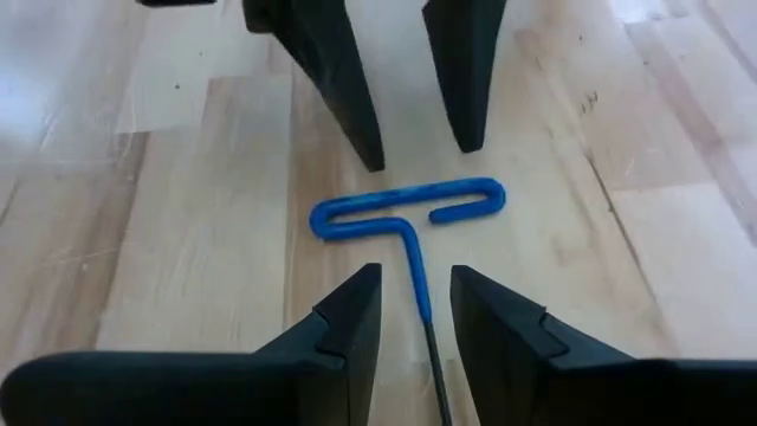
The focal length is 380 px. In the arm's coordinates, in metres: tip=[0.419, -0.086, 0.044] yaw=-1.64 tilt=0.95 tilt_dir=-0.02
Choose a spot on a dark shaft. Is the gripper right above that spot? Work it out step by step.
Dark shaft: pixel (438, 372)
Going straight down, the gripper lands at: (416, 321)
Offset right in the picture ≈ 0.006 m
Offset up in the picture ≈ -0.017 m
Picture right, in the arm's axes = (cos(yaw), sin(yaw)) = (cos(-1.64), sin(-1.64)) = (-0.069, -0.998)
Picture up, in the arm's axes = (-sin(yaw), cos(yaw)) = (0.998, -0.069)
Move = offset right × picture right + offset up × picture up = 0.006 × (-0.069, -0.998) + (-0.017) × (0.998, -0.069) = (-0.017, -0.005) m
New position = tip + move = (0.419, -0.086) + (-0.017, -0.005) = (0.402, -0.091) m
Distance to move = √((-0.017)² + (-0.005)²) = 0.018 m
Lined up (within 0.02 m)? 0.018 < 0.02, so yes
